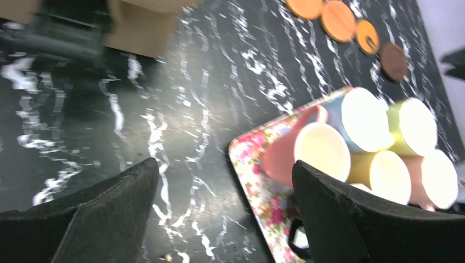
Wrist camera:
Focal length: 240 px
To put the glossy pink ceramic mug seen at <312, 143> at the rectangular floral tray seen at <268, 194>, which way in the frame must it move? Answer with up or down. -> down
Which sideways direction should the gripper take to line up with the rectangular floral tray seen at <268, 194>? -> right
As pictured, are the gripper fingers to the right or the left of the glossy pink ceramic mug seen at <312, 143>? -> left
